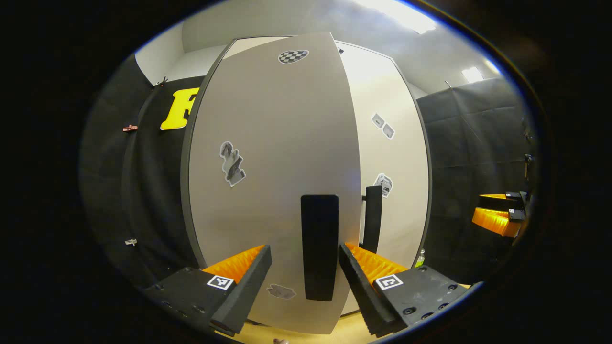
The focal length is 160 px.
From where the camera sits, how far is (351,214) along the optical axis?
157mm

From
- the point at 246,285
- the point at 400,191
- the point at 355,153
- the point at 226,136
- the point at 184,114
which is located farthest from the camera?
the point at 184,114

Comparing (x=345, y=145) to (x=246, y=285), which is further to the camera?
(x=345, y=145)

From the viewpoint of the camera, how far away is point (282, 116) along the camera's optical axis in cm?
17.2

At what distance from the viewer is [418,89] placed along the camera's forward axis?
1.461m

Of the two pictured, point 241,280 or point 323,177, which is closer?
point 241,280

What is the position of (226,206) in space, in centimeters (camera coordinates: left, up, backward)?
(10.5, -4.7, -18.1)

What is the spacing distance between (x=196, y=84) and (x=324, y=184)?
1029 mm

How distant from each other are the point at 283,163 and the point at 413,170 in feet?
0.927

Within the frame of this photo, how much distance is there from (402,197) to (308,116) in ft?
0.846

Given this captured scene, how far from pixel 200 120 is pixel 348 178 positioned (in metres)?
0.247

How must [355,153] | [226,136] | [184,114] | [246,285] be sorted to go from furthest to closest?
1. [184,114]
2. [226,136]
3. [355,153]
4. [246,285]

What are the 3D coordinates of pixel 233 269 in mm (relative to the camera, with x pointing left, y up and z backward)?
(56, -82, -87)

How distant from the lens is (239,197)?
0.178 metres

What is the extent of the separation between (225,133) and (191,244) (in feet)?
0.742

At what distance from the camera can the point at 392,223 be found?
26.2 cm

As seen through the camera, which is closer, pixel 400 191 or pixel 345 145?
pixel 345 145

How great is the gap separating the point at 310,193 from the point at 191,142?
0.689ft

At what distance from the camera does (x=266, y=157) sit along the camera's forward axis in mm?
174

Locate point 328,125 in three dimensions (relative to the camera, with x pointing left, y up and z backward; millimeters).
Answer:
(-26, 65, -165)

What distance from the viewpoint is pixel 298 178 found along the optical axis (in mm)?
168

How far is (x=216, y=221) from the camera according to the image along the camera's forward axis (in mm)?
183

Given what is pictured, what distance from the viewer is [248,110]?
0.178 meters
